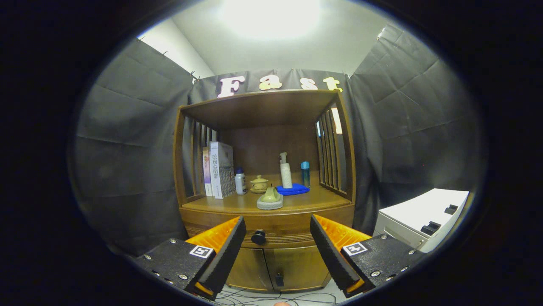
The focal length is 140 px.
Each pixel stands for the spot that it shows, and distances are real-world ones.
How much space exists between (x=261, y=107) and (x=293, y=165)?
1.209 ft

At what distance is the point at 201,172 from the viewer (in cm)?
51.5

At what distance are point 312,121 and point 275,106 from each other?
0.872 ft

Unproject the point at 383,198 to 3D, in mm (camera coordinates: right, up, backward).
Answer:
(866, -362, -808)

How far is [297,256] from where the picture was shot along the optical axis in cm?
30.3

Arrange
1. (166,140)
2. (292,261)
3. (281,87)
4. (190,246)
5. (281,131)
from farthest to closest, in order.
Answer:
(281,87)
(166,140)
(281,131)
(292,261)
(190,246)

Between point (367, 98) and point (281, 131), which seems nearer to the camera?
point (281, 131)

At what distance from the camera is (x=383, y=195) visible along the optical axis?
81.2cm

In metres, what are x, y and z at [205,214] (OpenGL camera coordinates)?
(-0.200, -0.186, -0.338)

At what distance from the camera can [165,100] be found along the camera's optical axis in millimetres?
793

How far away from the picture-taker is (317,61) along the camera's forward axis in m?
1.56

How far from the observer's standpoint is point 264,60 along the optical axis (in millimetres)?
1668

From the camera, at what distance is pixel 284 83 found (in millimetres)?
1348

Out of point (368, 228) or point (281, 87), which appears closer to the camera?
point (368, 228)

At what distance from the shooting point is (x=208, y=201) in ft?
1.44

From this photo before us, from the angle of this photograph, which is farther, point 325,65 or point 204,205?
point 325,65

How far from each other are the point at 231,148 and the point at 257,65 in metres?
1.94

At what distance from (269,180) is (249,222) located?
1.201 ft

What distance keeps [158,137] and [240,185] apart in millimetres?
800

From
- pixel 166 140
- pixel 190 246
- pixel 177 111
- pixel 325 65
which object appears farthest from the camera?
pixel 325 65

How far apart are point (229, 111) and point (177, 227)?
991 millimetres

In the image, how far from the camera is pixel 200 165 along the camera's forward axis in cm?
51.0

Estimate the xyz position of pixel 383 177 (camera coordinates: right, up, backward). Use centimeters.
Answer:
(85.1, -17.2, -82.6)
